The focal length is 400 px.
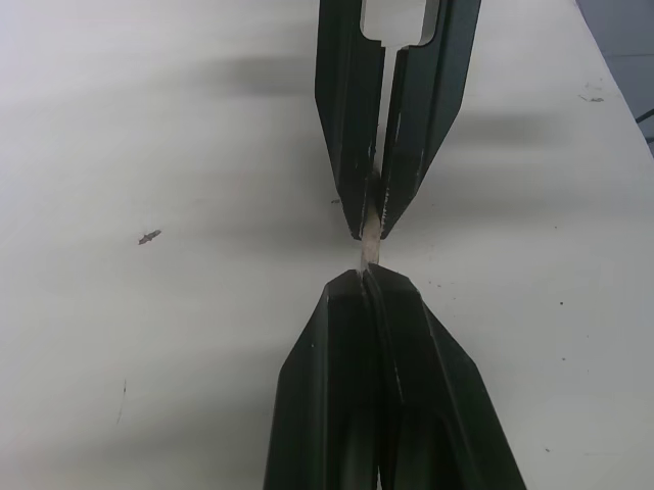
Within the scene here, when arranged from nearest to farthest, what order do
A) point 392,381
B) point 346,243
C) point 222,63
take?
point 392,381 → point 346,243 → point 222,63

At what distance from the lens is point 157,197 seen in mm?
131

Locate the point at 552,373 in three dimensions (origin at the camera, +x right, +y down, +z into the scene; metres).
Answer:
(0.057, 0.033, 0.101)

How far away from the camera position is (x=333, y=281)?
0.087m

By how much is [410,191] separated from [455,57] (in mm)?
32

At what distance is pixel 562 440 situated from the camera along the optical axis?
9.4 centimetres

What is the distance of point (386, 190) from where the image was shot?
10.0 cm

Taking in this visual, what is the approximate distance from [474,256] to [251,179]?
7.2 centimetres

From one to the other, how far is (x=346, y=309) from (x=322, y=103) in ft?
0.164

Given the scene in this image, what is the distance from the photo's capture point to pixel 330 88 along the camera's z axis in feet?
0.303

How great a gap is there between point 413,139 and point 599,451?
85 mm

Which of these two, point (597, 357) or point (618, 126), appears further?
point (618, 126)

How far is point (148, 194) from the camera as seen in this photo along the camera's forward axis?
0.433 ft

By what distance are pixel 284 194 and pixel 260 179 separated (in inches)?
0.40

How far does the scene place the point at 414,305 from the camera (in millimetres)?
72

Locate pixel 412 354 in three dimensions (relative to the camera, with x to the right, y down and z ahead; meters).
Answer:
(0.013, 0.018, 0.063)

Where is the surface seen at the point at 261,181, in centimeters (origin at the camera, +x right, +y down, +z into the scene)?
(-2.1, -2.0, 12.8)

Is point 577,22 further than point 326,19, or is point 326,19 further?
point 577,22

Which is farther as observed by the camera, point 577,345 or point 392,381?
point 577,345

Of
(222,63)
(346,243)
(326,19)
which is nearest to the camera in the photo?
(326,19)

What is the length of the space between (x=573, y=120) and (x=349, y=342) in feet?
0.391

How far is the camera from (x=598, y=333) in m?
0.104

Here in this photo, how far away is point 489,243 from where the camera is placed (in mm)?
115
